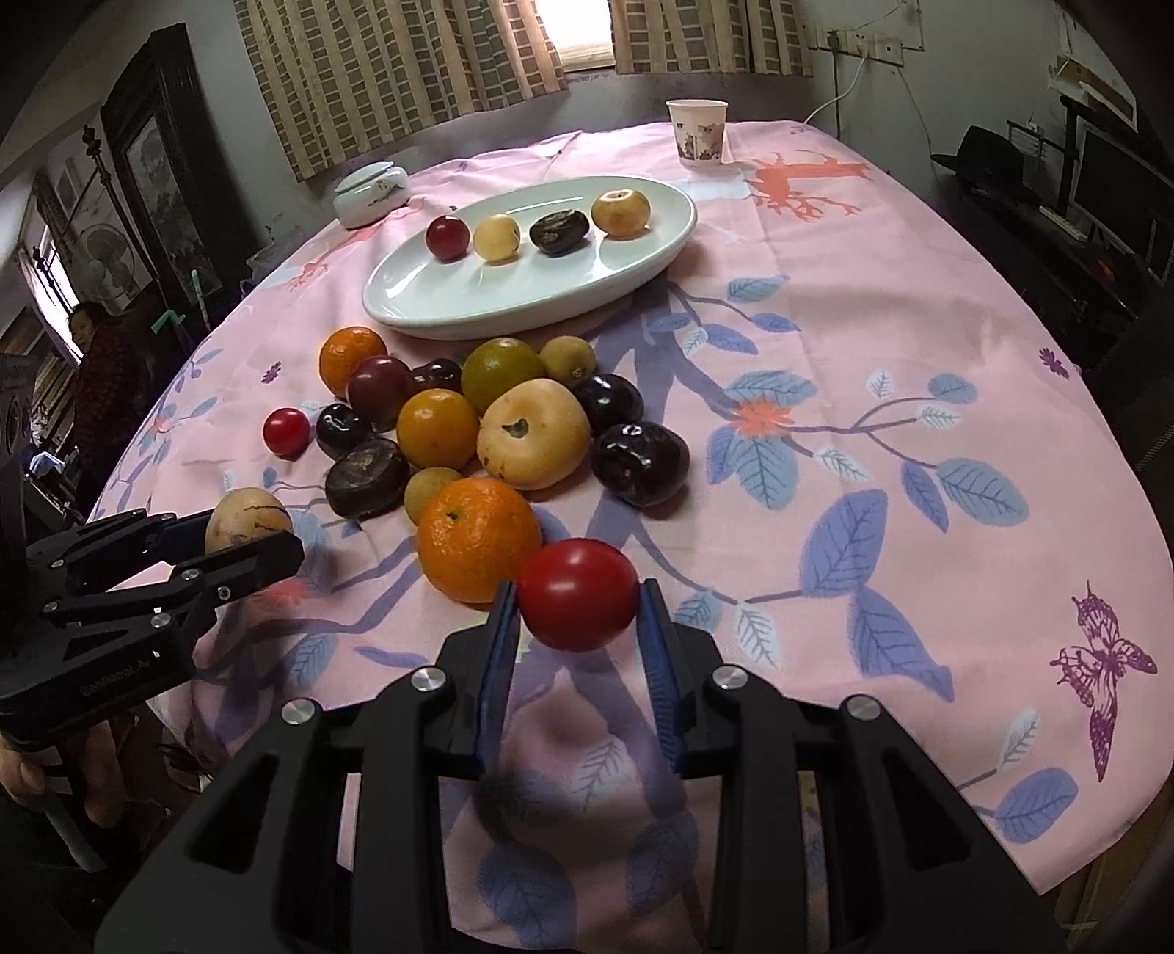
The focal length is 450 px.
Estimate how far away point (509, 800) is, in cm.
9.3
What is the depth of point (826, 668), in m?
0.12
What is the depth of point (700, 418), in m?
0.19
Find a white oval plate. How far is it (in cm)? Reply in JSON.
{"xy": [413, 293], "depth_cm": 32.2}
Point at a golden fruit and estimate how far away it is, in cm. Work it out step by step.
Pixel: (536, 432)
Edge pixels: (484, 467), (581, 406)
Apparent size = √((581 - 484)² + (467 - 406)²) = 115 px
Physical size ≈ 4.4 cm
Depth = focal length · physical size / apparent size = 450 · 4.4 / 115 = 17.2 cm
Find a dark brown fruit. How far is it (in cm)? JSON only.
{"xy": [556, 233], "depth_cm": 29.7}
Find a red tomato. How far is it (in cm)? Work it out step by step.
Pixel: (577, 588)
Edge pixels: (518, 595), (638, 595)
Apparent size = 638 - 518 = 120 px
Physical size ≈ 3.0 cm
Depth = focal length · physical size / apparent size = 450 · 3.0 / 120 = 11.2 cm
